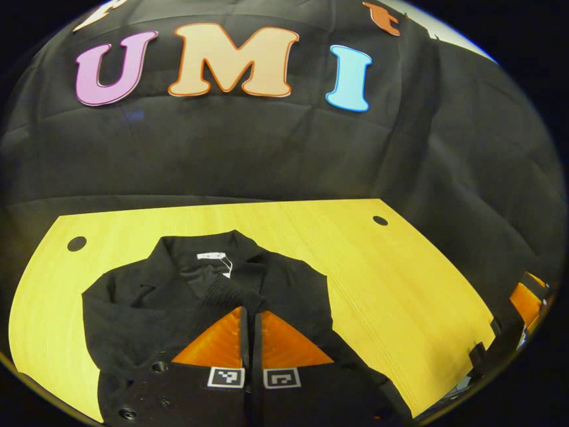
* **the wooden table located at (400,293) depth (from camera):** 34.6 centimetres
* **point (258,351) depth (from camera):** 8.1 centimetres
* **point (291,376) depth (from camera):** 5.8 centimetres
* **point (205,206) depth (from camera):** 51.4 centimetres
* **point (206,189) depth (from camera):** 62.0 centimetres
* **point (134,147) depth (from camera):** 45.6 centimetres
